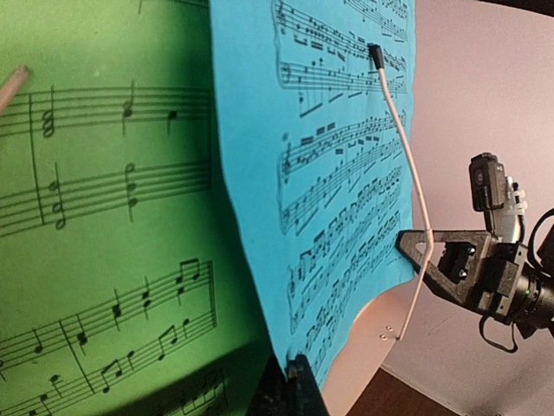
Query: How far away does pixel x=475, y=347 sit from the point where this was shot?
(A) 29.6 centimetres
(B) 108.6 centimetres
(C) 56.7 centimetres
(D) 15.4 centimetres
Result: (C)
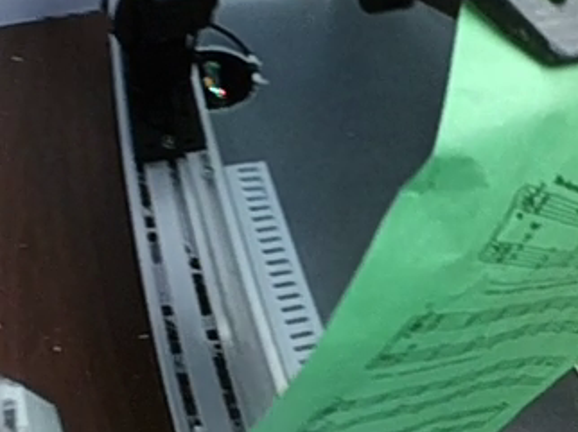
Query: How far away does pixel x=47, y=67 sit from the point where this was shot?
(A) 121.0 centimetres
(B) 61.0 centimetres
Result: (B)
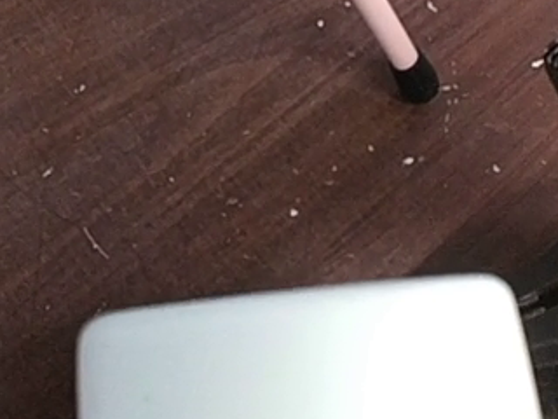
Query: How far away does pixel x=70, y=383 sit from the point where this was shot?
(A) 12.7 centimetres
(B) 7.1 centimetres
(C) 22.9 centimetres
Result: (C)
